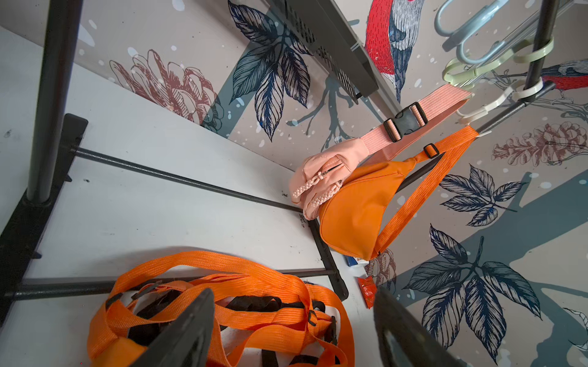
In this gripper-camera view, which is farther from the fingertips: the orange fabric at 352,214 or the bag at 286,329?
orange fabric
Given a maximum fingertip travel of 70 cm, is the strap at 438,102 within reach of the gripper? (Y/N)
Y
